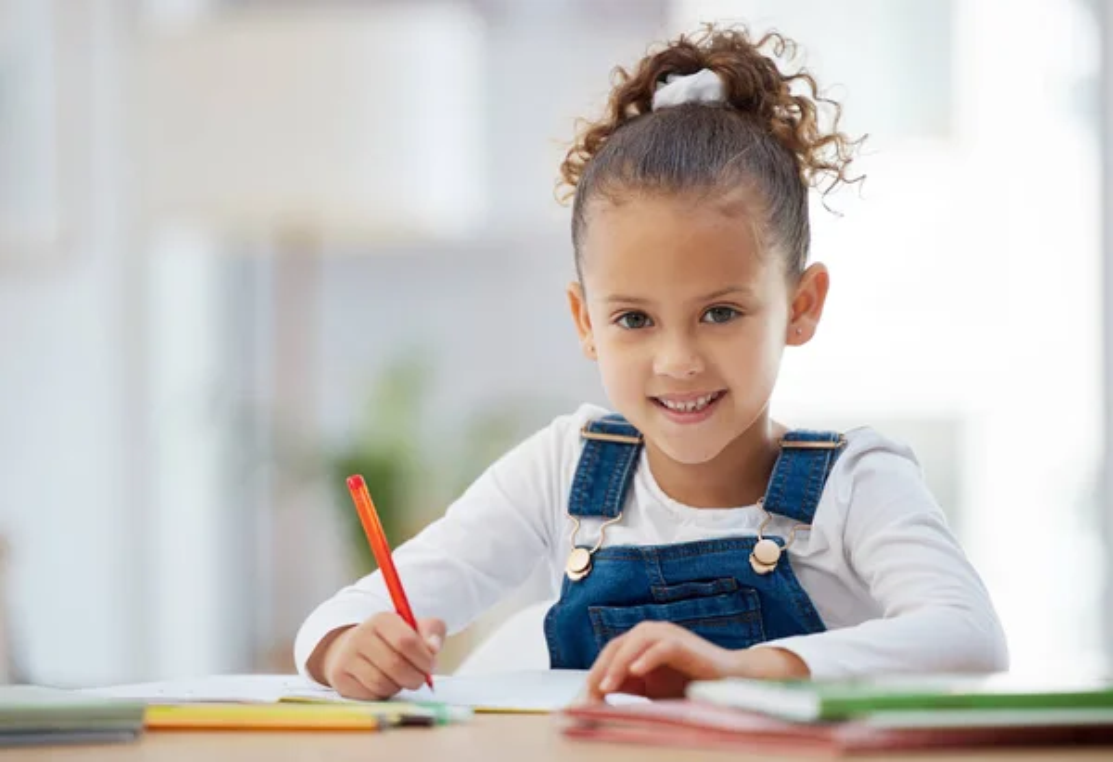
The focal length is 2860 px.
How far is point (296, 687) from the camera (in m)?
1.577
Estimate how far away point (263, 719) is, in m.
1.421
